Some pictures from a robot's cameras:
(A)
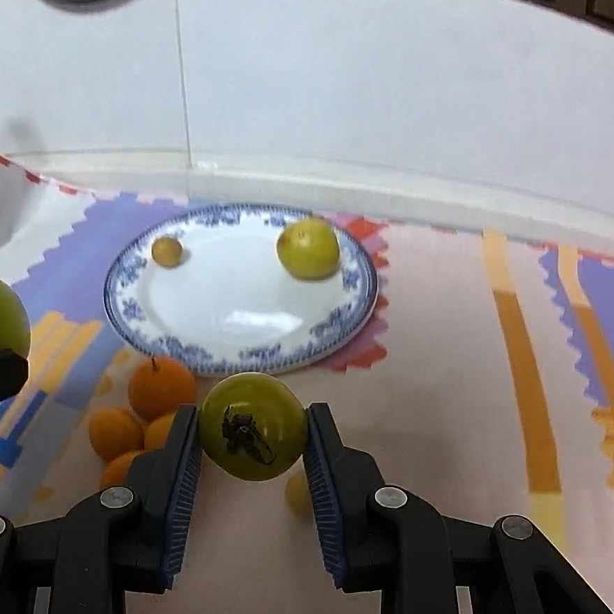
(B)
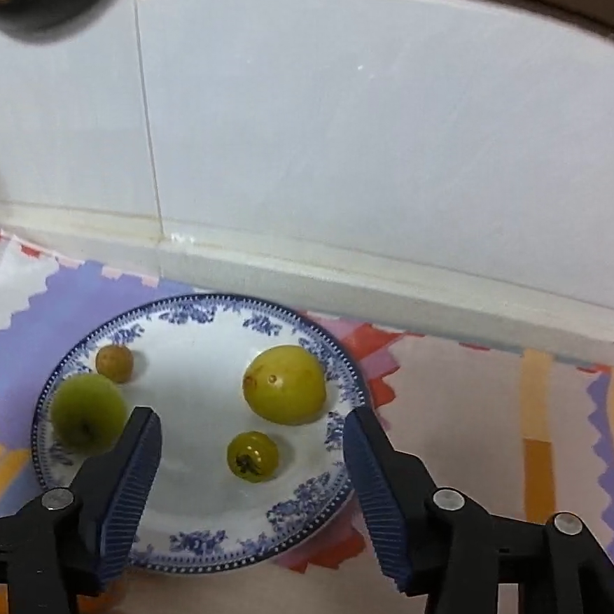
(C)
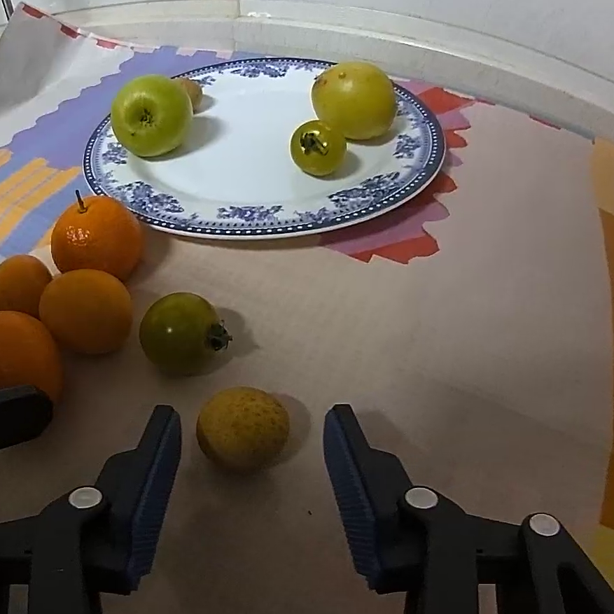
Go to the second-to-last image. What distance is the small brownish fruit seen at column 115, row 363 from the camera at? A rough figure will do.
Approximately 11 inches.
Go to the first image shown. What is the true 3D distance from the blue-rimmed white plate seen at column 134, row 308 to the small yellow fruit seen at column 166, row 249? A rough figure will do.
roughly 3 inches
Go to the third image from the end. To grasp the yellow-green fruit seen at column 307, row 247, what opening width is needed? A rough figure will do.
Something like 2 inches.
